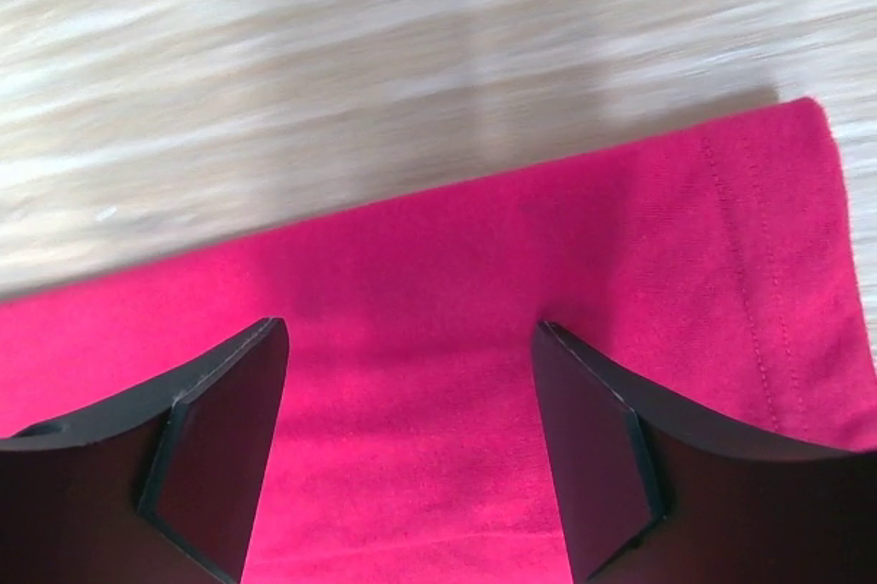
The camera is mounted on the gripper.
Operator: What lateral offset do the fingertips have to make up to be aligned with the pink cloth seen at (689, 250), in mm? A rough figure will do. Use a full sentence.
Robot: The lateral shift required before the jaws line up with the pink cloth is 69 millimeters to the right.
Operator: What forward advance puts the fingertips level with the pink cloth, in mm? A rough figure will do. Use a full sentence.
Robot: The forward offset of the pink cloth from the gripper's fingertips along the gripper's axis is 9 millimeters.
